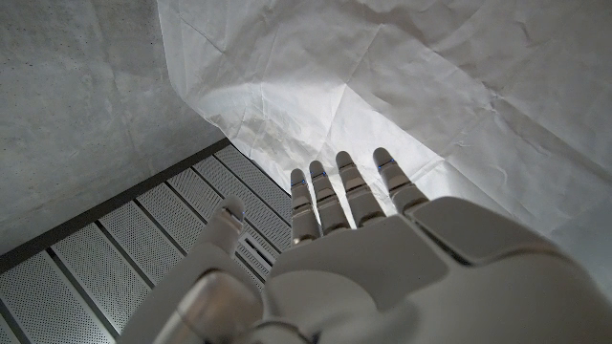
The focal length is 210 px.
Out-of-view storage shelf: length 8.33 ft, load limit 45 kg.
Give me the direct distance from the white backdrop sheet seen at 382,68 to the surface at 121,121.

1247 millimetres

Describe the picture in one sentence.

A grey robotic hand with its fingers extended is in front of a creased white sheet, with perforated panels and a grey concrete-like wall to the left.

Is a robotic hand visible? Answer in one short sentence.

Yes, a robotic hand is visible.

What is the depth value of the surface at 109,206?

1253 millimetres

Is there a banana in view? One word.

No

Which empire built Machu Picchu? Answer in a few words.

The Inca Empire

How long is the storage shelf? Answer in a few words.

8.33 ft

